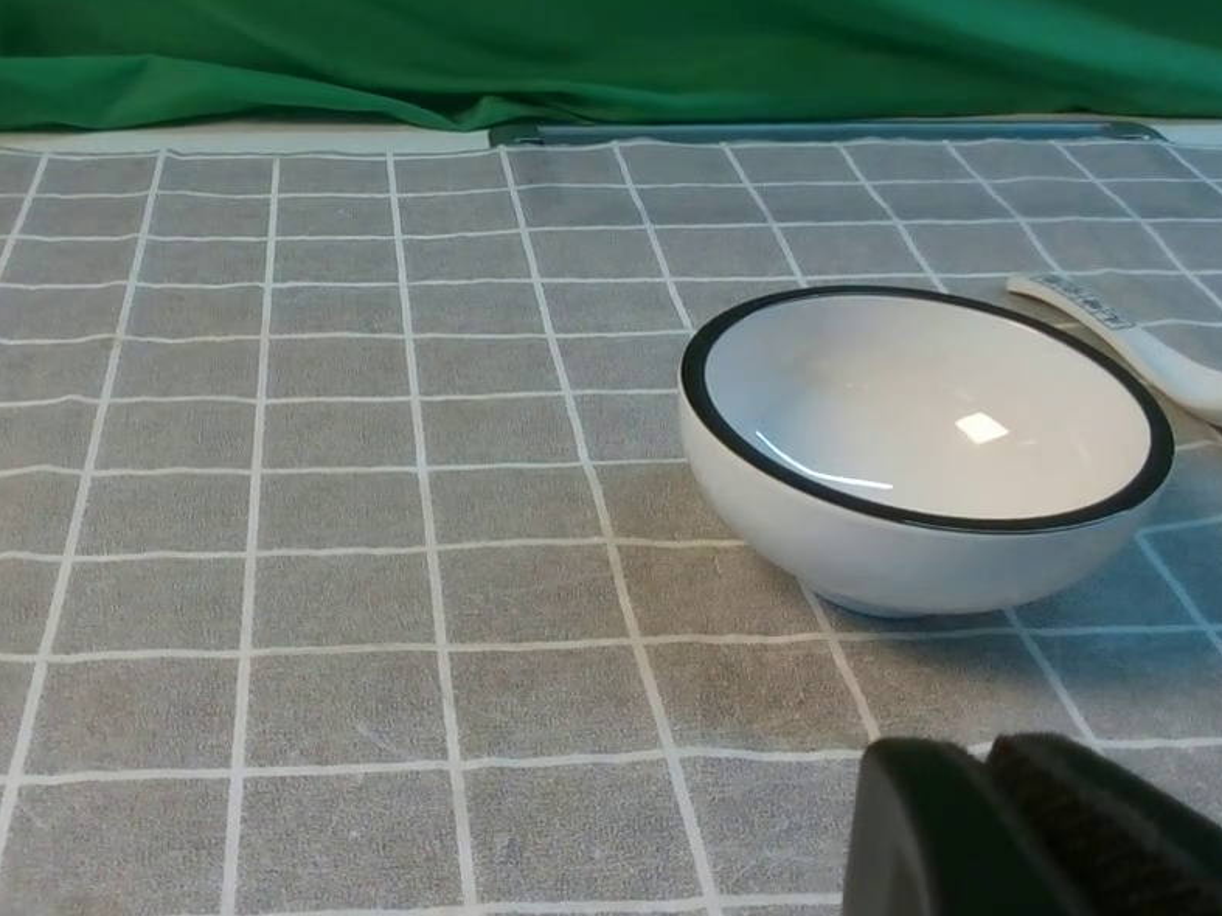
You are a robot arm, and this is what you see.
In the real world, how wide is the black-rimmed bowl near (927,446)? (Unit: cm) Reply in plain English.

Best guess: 11.1cm.

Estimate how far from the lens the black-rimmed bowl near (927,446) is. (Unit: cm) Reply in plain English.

Close to 37.1cm.

